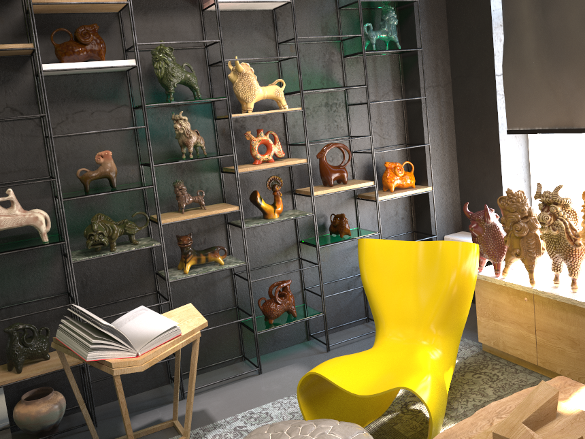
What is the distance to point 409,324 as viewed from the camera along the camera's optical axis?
309 cm

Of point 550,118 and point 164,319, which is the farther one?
point 550,118

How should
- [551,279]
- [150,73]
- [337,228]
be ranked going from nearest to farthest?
1. [551,279]
2. [150,73]
3. [337,228]

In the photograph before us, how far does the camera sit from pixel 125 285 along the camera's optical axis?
12.0 feet

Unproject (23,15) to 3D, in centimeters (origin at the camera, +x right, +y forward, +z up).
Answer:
(-146, 324, 110)

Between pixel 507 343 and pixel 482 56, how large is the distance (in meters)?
1.93

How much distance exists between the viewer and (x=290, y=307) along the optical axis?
3.95 metres

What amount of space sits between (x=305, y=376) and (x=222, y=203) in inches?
55.5

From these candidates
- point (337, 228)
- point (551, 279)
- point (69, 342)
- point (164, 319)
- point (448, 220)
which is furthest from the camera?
point (448, 220)

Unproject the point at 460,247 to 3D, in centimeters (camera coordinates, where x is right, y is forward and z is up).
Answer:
(83, 297, -14)

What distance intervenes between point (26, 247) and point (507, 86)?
10.1 feet

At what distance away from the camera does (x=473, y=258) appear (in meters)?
3.01

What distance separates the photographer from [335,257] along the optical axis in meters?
4.32

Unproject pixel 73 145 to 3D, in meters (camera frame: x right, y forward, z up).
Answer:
(-1.25, 3.43, 0.42)

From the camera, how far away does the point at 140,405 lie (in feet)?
11.9

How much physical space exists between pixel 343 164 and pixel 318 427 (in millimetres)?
2219

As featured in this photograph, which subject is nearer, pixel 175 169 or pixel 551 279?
pixel 551 279

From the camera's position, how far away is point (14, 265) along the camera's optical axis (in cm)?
337

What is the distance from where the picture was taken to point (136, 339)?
299 centimetres

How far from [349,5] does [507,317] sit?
7.45ft

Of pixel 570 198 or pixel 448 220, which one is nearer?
pixel 570 198

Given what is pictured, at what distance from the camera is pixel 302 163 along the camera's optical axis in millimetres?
3817

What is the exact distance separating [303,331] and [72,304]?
1.72 meters
